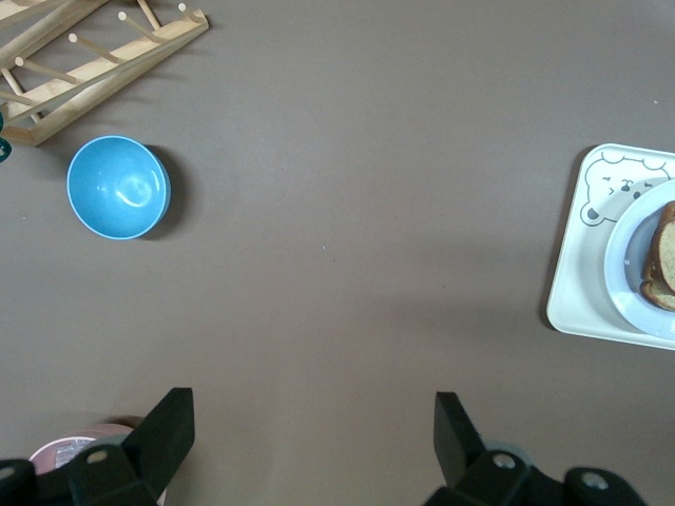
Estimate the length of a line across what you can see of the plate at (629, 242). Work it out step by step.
Real size ≈ 18.4 cm
Edges: (639, 198), (639, 329)
Apparent size = 329 - 198 = 131 px
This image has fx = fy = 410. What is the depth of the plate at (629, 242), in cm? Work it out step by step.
Depth = focal length * real size / apparent size = 410 * 18.4 / 131 = 57.6 cm
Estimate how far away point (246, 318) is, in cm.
60.5
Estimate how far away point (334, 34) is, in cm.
54.3
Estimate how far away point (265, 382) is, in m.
0.618
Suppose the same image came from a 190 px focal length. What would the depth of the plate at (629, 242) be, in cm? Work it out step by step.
Depth = focal length * real size / apparent size = 190 * 18.4 / 131 = 26.7 cm
